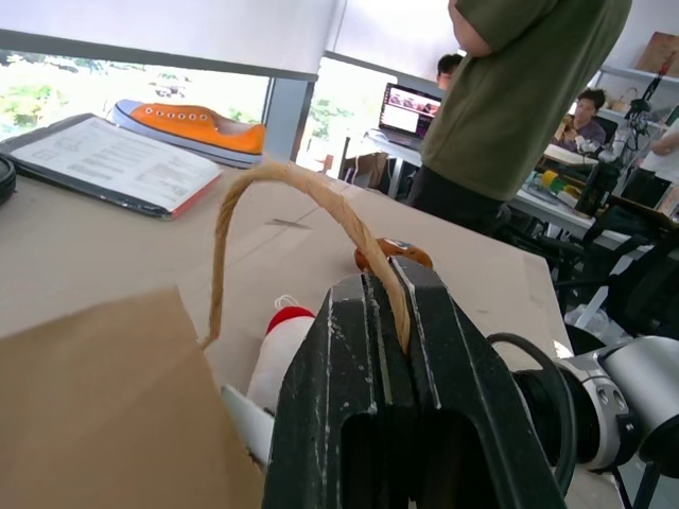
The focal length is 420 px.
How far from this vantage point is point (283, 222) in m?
0.576

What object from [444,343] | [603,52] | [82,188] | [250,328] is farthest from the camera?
[603,52]

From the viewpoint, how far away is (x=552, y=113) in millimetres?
998

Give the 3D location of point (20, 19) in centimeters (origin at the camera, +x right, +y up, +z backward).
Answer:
(-51.2, 37.8, -66.9)

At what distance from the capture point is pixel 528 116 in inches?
38.86

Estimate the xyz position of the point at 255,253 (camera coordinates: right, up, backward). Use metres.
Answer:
(-0.096, 0.001, -0.477)

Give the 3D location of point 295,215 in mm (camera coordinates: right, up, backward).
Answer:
(-64, 57, -608)

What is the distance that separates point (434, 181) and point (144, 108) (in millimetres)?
723

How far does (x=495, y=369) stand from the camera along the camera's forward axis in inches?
2.42

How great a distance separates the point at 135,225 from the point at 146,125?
1.013 ft

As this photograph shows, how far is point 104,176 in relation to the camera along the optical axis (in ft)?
1.655

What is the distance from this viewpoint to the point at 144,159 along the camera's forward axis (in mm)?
560

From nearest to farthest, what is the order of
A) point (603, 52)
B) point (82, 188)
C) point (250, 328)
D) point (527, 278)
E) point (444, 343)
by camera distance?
1. point (444, 343)
2. point (250, 328)
3. point (82, 188)
4. point (527, 278)
5. point (603, 52)

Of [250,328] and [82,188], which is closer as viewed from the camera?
[250,328]

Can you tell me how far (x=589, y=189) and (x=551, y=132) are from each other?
0.560 metres

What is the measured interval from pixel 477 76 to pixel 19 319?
40.50 inches

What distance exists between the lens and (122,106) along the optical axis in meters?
0.724

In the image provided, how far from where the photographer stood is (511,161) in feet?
3.413

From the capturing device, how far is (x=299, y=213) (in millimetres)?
620

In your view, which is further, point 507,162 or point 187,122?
point 507,162

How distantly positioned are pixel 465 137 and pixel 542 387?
0.891 m

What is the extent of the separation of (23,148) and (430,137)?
0.908m

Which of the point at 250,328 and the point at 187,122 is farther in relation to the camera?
the point at 187,122
